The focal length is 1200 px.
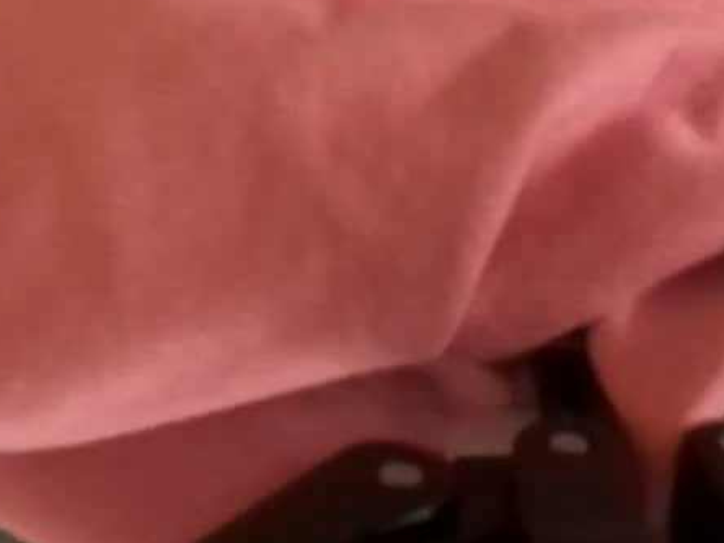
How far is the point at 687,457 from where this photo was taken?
133 mm

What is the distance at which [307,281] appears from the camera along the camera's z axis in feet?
0.468

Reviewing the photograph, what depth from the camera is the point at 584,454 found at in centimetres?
12.5

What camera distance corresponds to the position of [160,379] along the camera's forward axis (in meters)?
0.145

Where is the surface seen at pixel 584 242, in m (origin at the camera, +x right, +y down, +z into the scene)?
(0.026, -0.004, 0.140)

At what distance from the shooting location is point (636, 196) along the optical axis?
5.41 inches

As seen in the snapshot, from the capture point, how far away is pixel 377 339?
14.2cm

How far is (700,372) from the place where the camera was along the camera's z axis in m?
0.136

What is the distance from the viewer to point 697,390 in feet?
0.445

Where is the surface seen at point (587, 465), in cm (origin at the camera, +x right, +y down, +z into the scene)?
(2.3, 2.0, 12.3)

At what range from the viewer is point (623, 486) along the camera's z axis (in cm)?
11.8

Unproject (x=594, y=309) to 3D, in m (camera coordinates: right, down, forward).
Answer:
(0.028, 0.004, 0.142)
